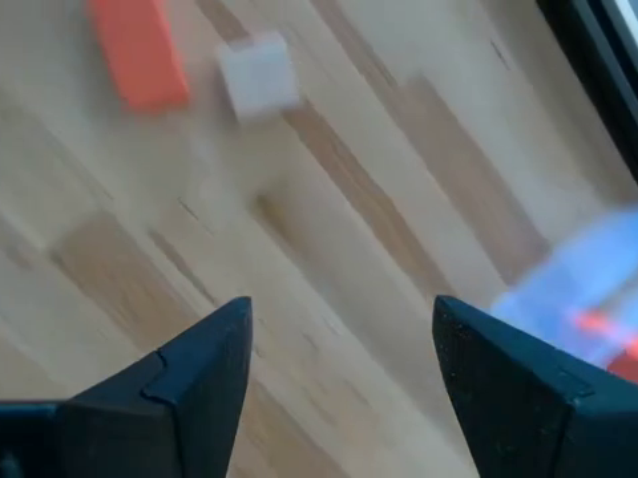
> Sideways, where's the orange bar @ (132, 25) compared to the fingertips (cm)?
8.6cm left
> Tell me whether the jaws would still fall short of the orange bar @ (132, 25) once pushed 5cm along their axis.
Yes
